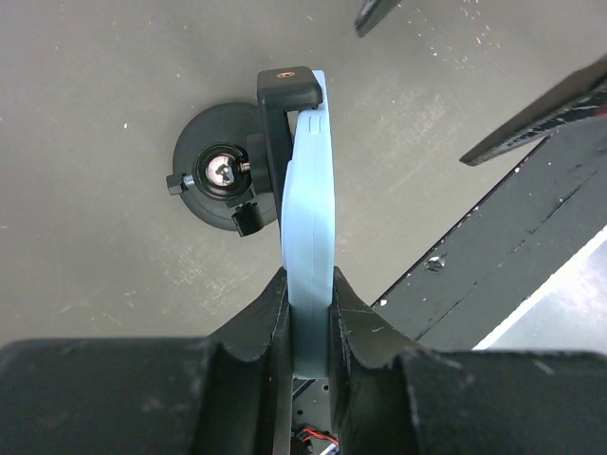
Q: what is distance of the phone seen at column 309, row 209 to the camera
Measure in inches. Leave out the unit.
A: 3.7
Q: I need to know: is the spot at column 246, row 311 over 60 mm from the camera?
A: yep
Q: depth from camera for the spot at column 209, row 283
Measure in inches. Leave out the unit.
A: 14.2
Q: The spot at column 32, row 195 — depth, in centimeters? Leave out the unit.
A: 32.6
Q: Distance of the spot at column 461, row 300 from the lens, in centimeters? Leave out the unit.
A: 38.3
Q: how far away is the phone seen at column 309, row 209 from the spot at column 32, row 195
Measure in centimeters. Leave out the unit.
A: 33.9
